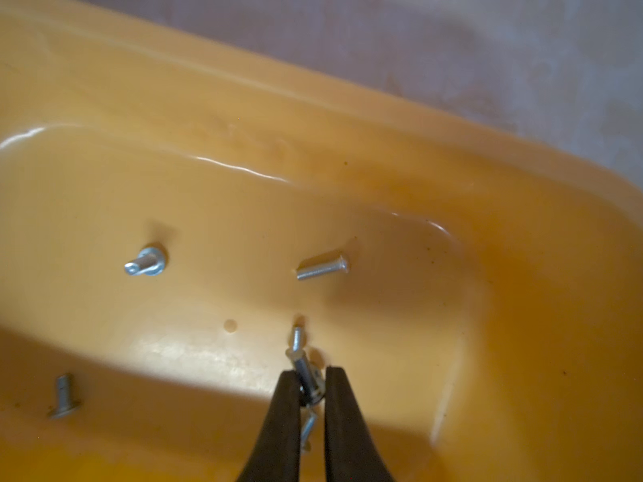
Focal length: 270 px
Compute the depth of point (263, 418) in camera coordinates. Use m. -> 0.133 m.
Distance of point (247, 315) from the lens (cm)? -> 12.6 cm.
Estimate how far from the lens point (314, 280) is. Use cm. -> 12.7 cm.
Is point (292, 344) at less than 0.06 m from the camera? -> No.
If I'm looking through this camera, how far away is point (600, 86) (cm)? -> 13.0 cm.
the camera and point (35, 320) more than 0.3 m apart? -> No.
